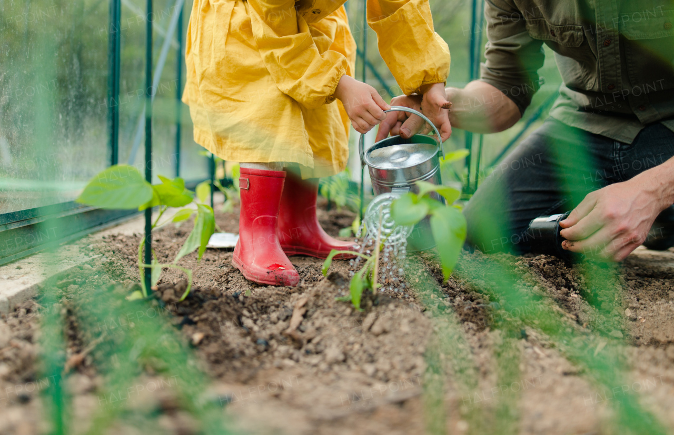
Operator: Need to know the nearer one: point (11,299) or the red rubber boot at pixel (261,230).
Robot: Comparing how far point (11,299) and the red rubber boot at pixel (261,230) are from the camera, the nearer is point (11,299).
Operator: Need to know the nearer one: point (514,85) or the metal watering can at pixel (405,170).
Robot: Comparing how far point (514,85) and the metal watering can at pixel (405,170) are from the camera, the nearer is the metal watering can at pixel (405,170).
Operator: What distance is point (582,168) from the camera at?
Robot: The range from the camera to point (582,168) is 107.0 cm.
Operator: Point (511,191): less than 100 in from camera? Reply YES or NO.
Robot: YES.
